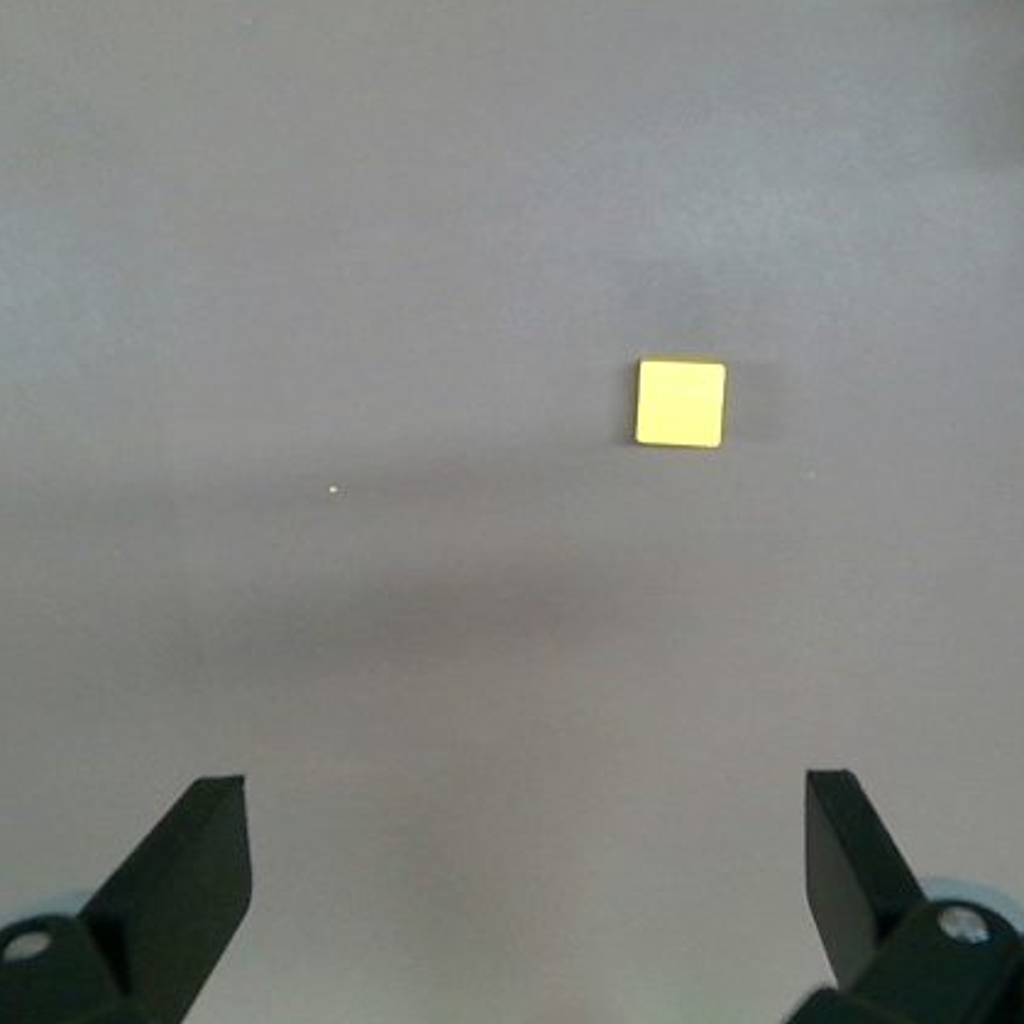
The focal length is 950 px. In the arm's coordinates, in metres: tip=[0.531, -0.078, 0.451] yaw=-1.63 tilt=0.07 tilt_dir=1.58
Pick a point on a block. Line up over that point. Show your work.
Block: pixel (685, 402)
Where the gripper would land: (617, 453)
Gap right in the image ~ 0.042 m
Gap up in the image ~ 0.037 m
Image right, in the arm's axes = (cos(yaw), sin(yaw)) = (cos(-1.63), sin(-1.63)) = (-0.059, -0.998)
Image up, in the arm's axes = (-sin(yaw), cos(yaw)) = (0.998, -0.059)
Move = gap right * image right + gap up * image up = 0.042 * (-0.059, -0.998) + 0.037 * (0.998, -0.059) = (0.034, -0.044) m
Goal = tip + move = (0.531, -0.078) + (0.034, -0.044) = (0.565, -0.122) m
Distance to move = sqrt(0.034**2 + (-0.044)**2) = 0.056 m
Lined up already (within 0.02 m)? 0.056 >= 0.02, so no
